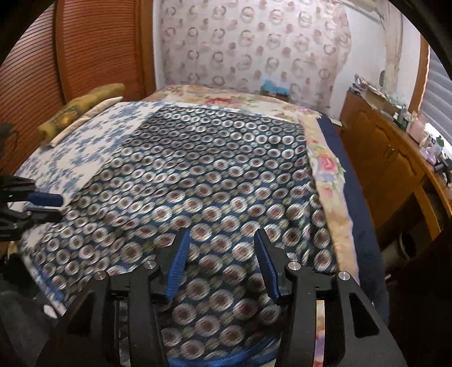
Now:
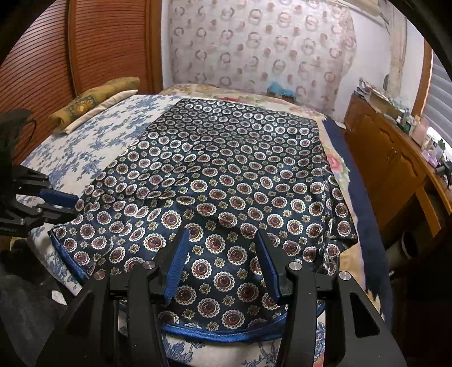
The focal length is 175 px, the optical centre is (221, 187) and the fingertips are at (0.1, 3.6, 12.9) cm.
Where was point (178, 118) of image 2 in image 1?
[154, 131]
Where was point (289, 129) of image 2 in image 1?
[272, 137]
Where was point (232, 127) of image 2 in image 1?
[208, 138]
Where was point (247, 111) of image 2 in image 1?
[227, 119]
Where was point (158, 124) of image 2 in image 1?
[133, 138]
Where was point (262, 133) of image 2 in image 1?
[241, 143]
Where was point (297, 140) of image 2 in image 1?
[279, 150]
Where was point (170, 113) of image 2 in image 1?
[147, 124]
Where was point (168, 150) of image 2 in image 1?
[140, 168]
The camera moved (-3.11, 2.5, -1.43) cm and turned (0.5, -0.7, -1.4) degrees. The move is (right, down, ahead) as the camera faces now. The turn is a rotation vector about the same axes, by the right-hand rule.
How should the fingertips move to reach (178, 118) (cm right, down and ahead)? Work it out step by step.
In image 1: (154, 131)
Lens distortion: too large to triangulate
Estimated depth: about 28.5 cm
Right of the camera: about -7.5 cm
Down from the camera: about -12.0 cm
From the fingertips = (right, down, depth) - fingertips = (-7.5, -12.0, 28.5) - (0.1, 3.6, 12.9) = (-7.6, -15.6, 15.6) cm
Between the fingers? no
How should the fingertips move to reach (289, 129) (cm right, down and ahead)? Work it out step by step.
In image 1: (272, 137)
Lens distortion: too large to triangulate
Estimated depth: about 25.2 cm
Right of the camera: about 10.9 cm
Down from the camera: about -9.2 cm
From the fingertips = (right, down, depth) - fingertips = (10.9, -9.2, 25.2) - (0.1, 3.6, 12.9) = (10.8, -12.8, 12.3) cm
Between the fingers? no
